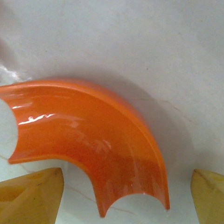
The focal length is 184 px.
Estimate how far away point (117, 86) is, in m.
0.084
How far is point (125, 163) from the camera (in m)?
0.084
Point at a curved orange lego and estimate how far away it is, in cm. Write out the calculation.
Pixel: (94, 140)
Opposite edges: (11, 155), (154, 139)
Apparent size = √((154 - 11)² + (155 - 139)²) = 144 px
Real size ≈ 5.9 cm
Depth = focal length × real size / apparent size = 184 × 5.9 / 144 = 7.5 cm
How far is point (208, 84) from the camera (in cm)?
8.3
